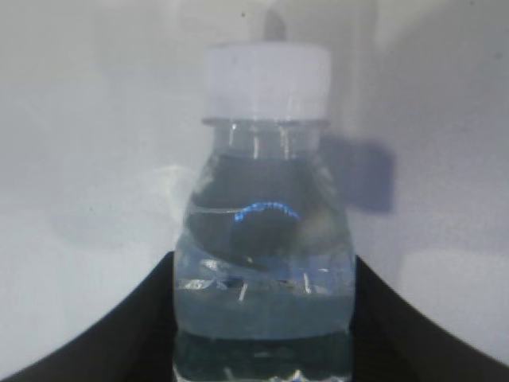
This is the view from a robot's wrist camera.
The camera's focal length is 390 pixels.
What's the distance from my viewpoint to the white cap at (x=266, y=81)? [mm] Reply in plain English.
The estimated depth of the white cap at (x=266, y=81) from the camera is 130 mm.
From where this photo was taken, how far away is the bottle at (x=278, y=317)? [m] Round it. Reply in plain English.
The bottle at (x=278, y=317) sits 0.09 m from the camera.
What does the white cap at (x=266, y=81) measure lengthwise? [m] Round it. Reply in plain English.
The longest visible dimension of the white cap at (x=266, y=81) is 0.04 m.
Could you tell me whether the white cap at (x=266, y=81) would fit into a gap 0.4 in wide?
nope
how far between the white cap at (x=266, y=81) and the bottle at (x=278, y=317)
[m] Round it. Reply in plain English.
The distance from the white cap at (x=266, y=81) to the bottle at (x=278, y=317) is 0.08 m.
